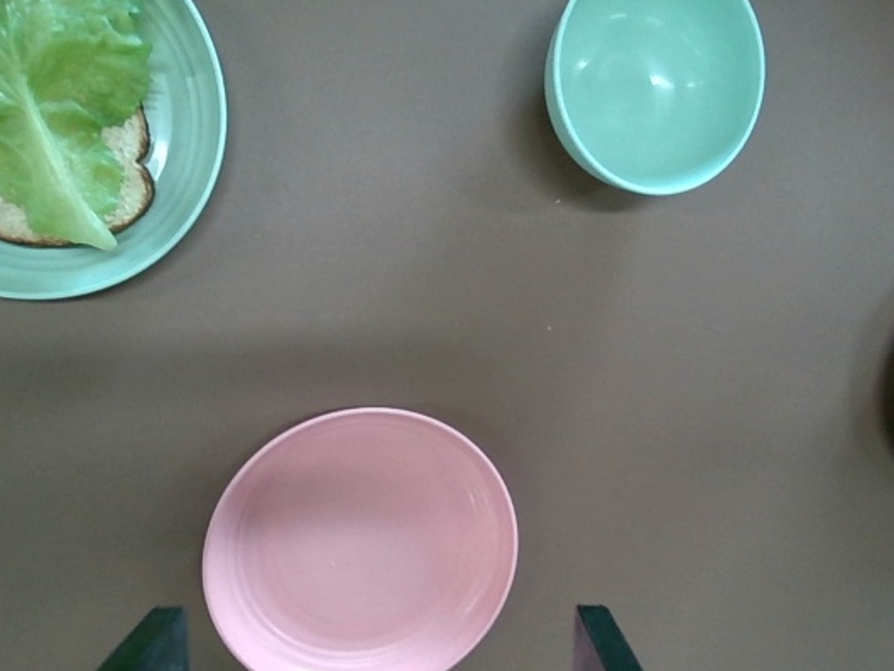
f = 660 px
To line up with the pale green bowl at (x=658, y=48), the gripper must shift right.
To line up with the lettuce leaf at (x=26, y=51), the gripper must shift left.
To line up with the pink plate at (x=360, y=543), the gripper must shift left.
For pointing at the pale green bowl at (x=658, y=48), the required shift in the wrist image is up.
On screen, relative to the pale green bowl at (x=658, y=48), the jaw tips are lower.
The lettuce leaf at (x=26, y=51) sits 0.31 m from the camera.
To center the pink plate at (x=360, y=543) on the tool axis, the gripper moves 0.03 m to the left and 0.07 m down.
